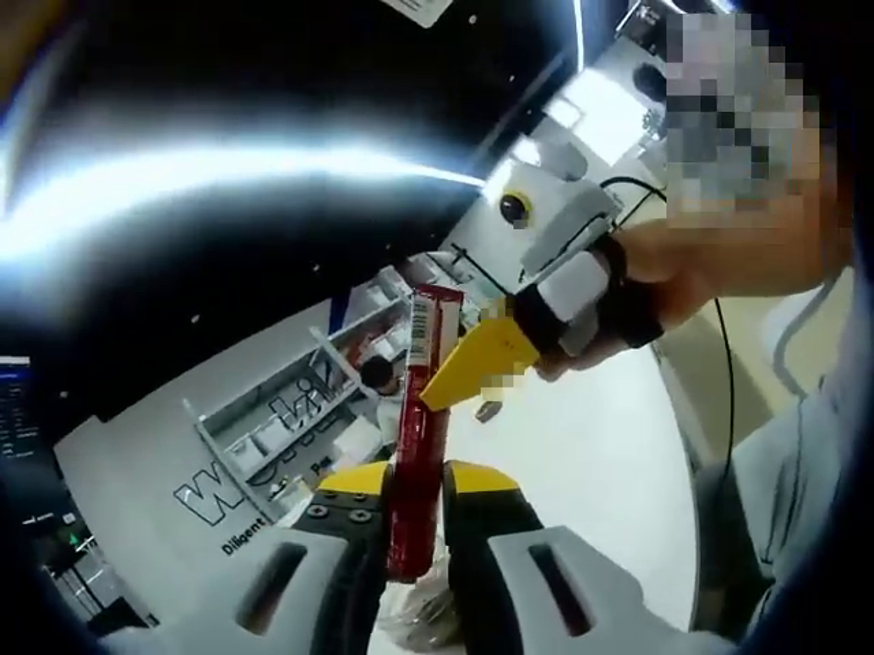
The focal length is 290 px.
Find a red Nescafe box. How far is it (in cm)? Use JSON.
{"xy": [417, 478], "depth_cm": 11.1}
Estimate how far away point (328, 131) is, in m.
1.961
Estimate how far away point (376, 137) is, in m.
2.460
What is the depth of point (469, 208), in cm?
567.5
